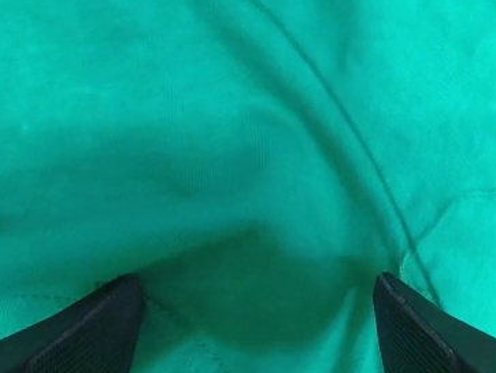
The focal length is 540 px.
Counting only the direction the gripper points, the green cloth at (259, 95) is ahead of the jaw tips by 30 millimetres.
